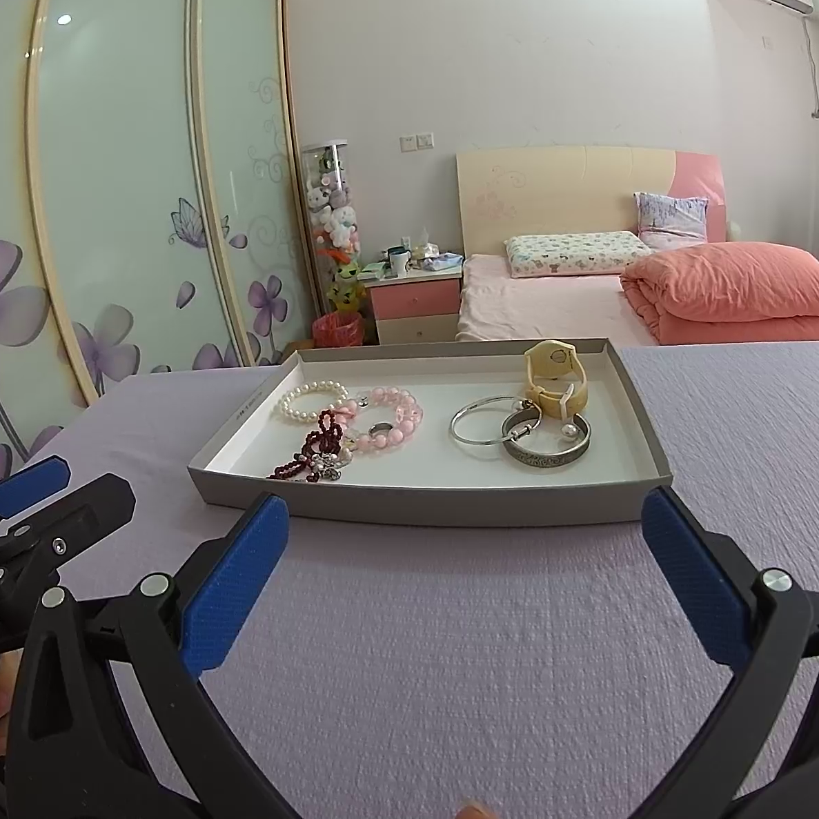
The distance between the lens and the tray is 22.9 centimetres.
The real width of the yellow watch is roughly 5.6 centimetres.
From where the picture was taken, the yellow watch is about 38.0 centimetres away.
